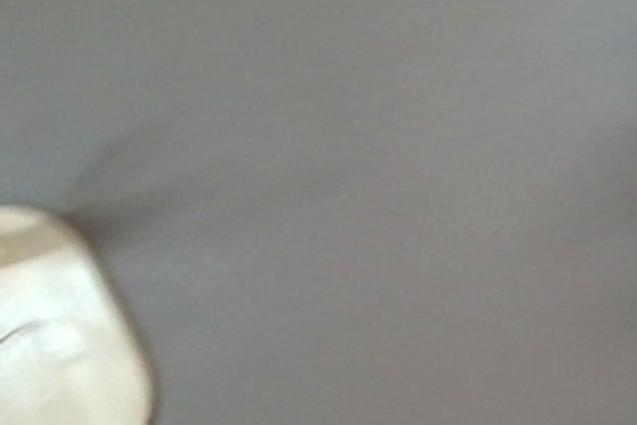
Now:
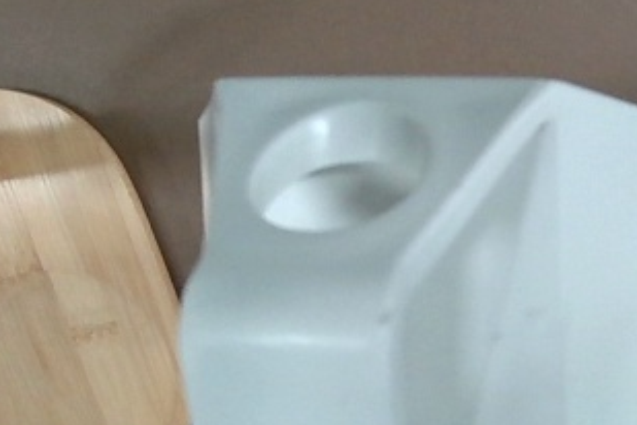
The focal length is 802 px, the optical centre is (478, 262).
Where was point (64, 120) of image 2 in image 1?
[43, 222]
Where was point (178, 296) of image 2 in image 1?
[129, 330]
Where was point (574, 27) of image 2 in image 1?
[370, 113]
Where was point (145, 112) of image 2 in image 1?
[94, 210]
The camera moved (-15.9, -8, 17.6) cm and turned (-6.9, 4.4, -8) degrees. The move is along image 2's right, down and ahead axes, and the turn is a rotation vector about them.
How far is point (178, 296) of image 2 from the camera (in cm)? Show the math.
Same point in image 1: (129, 330)
Lens distortion: small
Corrected for the turn = (129, 330) rotated by (6.9, -4.4, 8) degrees = (53, 179)
Parallax in x = 53 - 178 = -125 px
Pixels from centre = 53 - 478 = -425 px
Depth = (focal length * move right - pixels from centre * move ahead) / parallax = (802 * (-15.9) - (-425) * 17.6) / (-125) = (-12751.8 - (-7480)) / (-125) = -5271.8 / (-125) = 42.2 cm
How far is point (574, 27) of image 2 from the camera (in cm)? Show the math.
Same point in image 1: (370, 113)
Lens distortion: small
Corrected for the turn = (370, 113) rotated by (6.9, -4.4, 8) degrees = (332, -11)
Parallax in x = 332 - 574 = -242 px
Pixels from centre = 332 - 478 = -146 px
Depth = (focal length * move right - pixels from centre * move ahead) / parallax = (802 * (-15.9) - (-146) * 17.6) / (-242) = (-12751.8 - (-2569.6)) / (-242) = -10182.2 / (-242) = 42.1 cm
